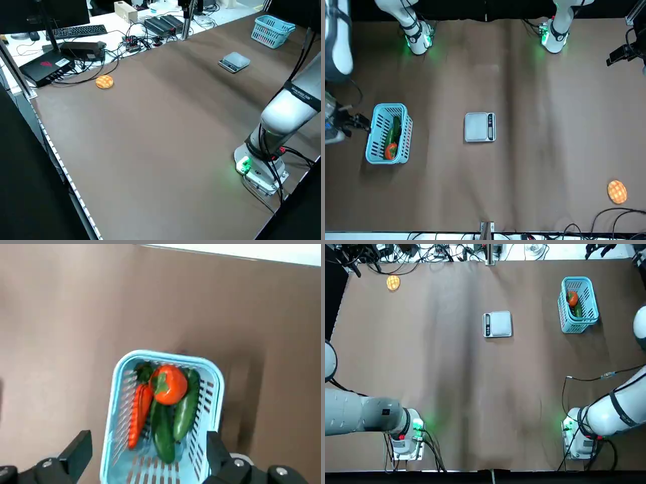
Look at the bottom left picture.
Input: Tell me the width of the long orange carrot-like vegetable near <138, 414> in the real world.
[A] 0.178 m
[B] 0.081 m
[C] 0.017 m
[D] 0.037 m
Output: [D]
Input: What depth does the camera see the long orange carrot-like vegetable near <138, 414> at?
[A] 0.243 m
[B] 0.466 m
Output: [B]
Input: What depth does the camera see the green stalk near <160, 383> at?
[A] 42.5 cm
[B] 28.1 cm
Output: [A]
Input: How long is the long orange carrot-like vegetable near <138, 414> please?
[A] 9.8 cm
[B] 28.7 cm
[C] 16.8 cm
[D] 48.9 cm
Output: [C]
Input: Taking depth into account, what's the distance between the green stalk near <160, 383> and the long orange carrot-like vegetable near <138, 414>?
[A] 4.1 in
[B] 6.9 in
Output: [A]
